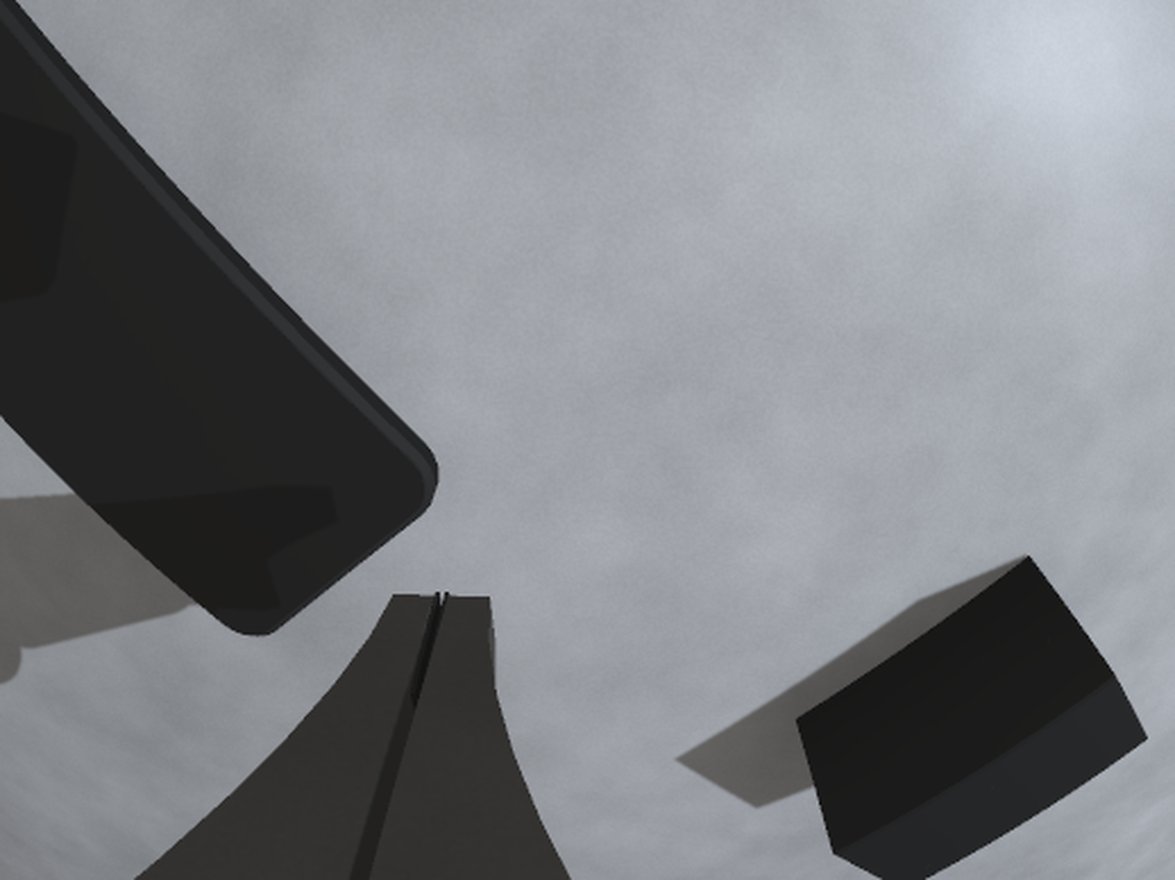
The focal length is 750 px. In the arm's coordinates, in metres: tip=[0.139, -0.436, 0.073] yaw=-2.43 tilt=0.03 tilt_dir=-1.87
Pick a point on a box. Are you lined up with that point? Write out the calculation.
Box: pixel (965, 733)
Going straight down, the gripper lands at: (484, 438)
Error right in the image ~ 0.110 m
Error up in the image ~ -0.062 m
Image right, in the arm's axes = (cos(yaw), sin(yaw)) = (cos(-2.43), sin(-2.43)) = (-0.757, -0.653)
Image up, in the arm's axes = (-sin(yaw), cos(yaw)) = (0.653, -0.757)
Move = error right * image right + error up * image up = 0.110 * (-0.757, -0.653) + (-0.062) * (0.653, -0.757) = (-0.124, -0.025) m
Target = tip + move = (0.139, -0.436) + (-0.124, -0.025) = (0.015, -0.461) m
Length of the move = sqrt((-0.124)**2 + (-0.025)**2) = 0.126 m
Lined up (within 0.02 m)? 0.126 >= 0.02, so no
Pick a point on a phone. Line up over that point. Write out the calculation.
Phone: pixel (132, 330)
Going straight down, the gripper lands at: (484, 438)
Error right in the image ~ -0.072 m
Error up in the image ~ 0.031 m
Image right, in the arm's axes = (cos(yaw), sin(yaw)) = (cos(-2.43), sin(-2.43)) = (-0.757, -0.653)
Image up, in the arm's axes = (-sin(yaw), cos(yaw)) = (0.653, -0.757)
Move = error right * image right + error up * image up = -0.072 * (-0.757, -0.653) + 0.031 * (0.653, -0.757) = (0.075, 0.024) m
Target = tip + move = (0.139, -0.436) + (0.075, 0.024) = (0.214, -0.412) m
Length of the move = sqrt(0.075**2 + 0.024**2) = 0.079 m
Lined up to begin with (within 0.02 m)? 0.079 >= 0.02, so no
